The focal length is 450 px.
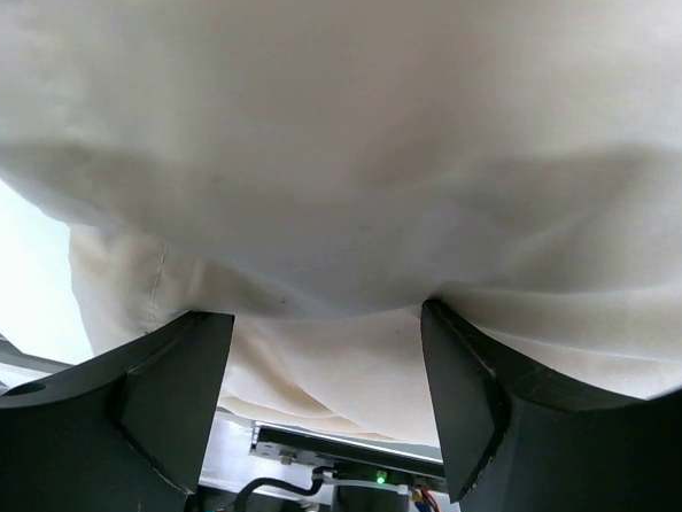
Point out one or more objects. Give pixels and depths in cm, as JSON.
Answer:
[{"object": "cloth", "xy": [349, 150], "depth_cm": 9.5}]

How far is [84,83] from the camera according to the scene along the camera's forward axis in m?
0.094

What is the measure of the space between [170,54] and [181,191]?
34 mm

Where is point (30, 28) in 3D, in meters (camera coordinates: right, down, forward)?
(-0.061, -0.044, 0.087)

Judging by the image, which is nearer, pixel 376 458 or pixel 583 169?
pixel 583 169

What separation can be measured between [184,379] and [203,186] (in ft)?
0.152

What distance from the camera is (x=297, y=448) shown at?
13.85 inches

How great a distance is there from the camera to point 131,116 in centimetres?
9.8

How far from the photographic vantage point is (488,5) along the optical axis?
0.072 m

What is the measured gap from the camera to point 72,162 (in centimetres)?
11.1

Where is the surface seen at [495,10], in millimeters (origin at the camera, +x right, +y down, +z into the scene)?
(25, -40, 73)

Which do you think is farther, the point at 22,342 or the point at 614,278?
the point at 22,342

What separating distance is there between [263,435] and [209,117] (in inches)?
12.05

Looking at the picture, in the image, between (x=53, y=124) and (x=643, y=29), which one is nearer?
(x=643, y=29)

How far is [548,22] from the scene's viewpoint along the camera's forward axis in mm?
73

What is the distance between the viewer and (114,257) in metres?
0.131

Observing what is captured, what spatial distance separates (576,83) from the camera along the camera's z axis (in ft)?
0.260

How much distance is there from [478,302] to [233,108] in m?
0.084
